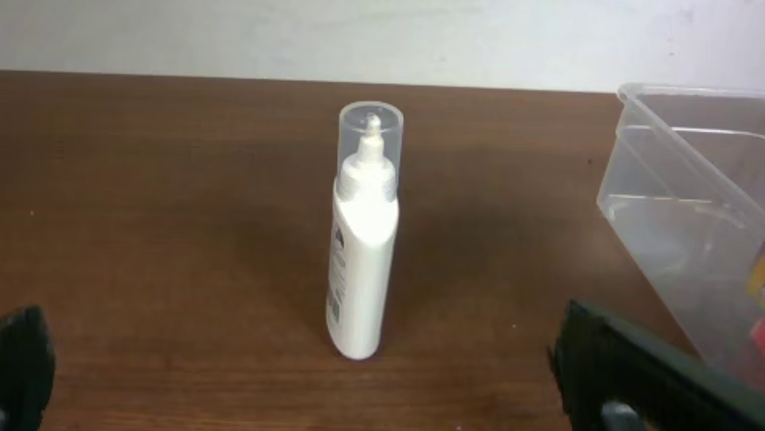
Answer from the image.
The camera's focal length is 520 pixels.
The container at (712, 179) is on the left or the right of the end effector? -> With respect to the fingers, the container at (712, 179) is located on the right.
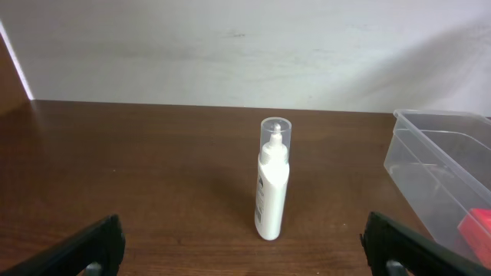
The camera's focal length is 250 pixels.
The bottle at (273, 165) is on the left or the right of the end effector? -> With respect to the fingers, the bottle at (273, 165) is located on the right.
